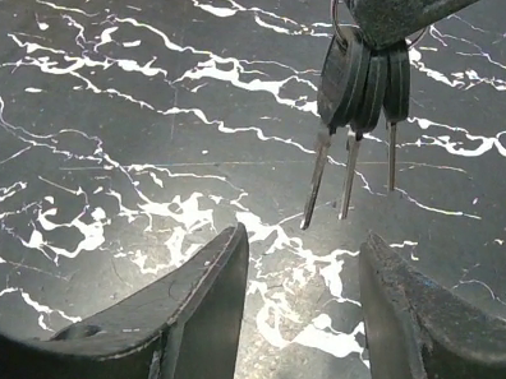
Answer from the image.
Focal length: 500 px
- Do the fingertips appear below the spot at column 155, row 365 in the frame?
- no
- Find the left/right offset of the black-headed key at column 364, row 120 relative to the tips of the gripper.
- 1.5 cm right
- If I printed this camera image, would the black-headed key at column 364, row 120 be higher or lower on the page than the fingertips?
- higher
